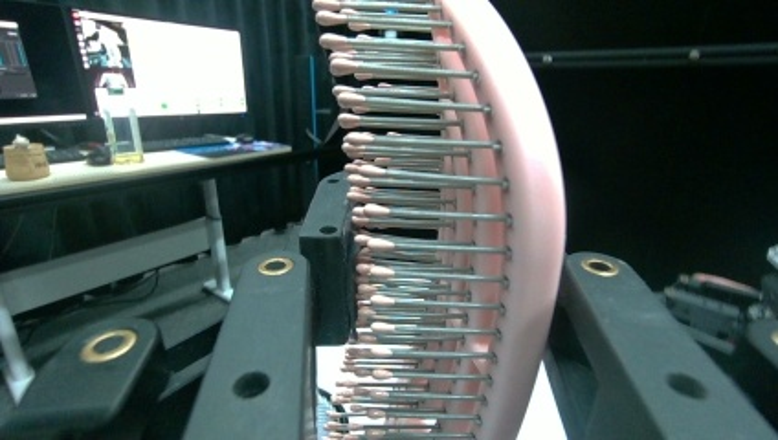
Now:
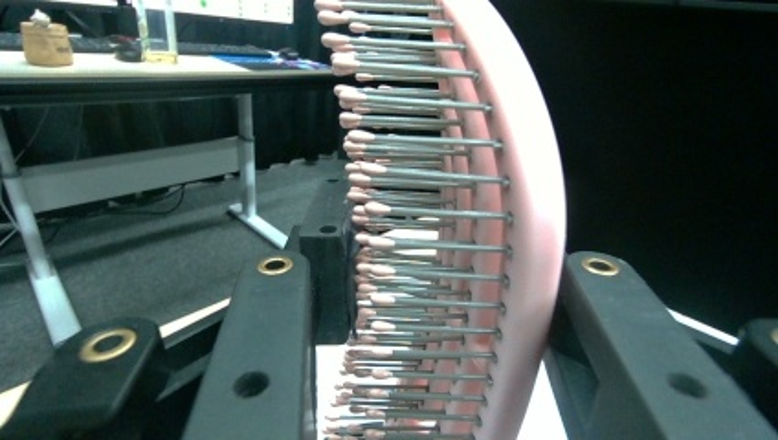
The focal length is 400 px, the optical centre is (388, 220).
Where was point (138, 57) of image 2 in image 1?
[108, 161]
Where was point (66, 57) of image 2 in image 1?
[44, 170]
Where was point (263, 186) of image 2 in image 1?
[236, 260]
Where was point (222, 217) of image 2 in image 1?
[198, 294]
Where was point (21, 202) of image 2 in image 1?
[0, 306]
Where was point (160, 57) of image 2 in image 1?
[128, 158]
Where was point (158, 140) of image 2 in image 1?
[130, 230]
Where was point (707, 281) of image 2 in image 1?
hidden
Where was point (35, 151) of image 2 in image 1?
[11, 257]
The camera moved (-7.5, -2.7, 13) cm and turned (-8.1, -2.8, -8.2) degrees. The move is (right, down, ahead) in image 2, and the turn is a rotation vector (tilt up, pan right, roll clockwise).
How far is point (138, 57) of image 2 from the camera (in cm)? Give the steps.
In image 1: (108, 161)
Lens distortion: small
With the camera's turn undone = (108, 161) rotated by (8.1, 2.8, 8.2) degrees = (141, 66)
Parallax in y = 66 - 57 = 9 px, too small to triangulate
Estimated depth ≈ 103.3 cm
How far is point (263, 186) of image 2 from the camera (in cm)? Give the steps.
In image 1: (236, 260)
Lens distortion: small
With the camera's turn undone = (236, 260) rotated by (8.1, 2.8, 8.2) degrees = (258, 183)
Parallax in x = 258 - 263 = -5 px, too small to triangulate
Estimated depth ≈ 217.7 cm
